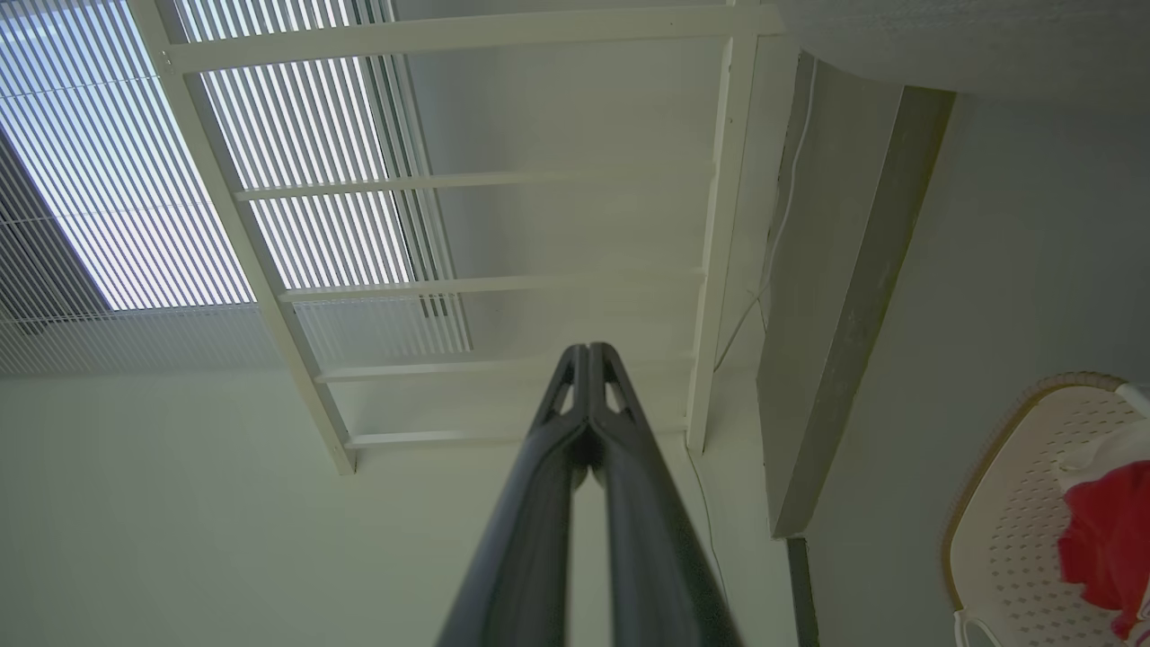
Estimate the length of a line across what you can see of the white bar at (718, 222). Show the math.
Real span ≈ 82.4 cm
Endpoints: (690, 449), (742, 36)
Span in pixels = √((742 - 690)² + (449 - 36)²) = 416 px
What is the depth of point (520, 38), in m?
0.629
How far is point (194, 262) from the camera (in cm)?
105.5
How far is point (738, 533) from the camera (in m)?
1.007
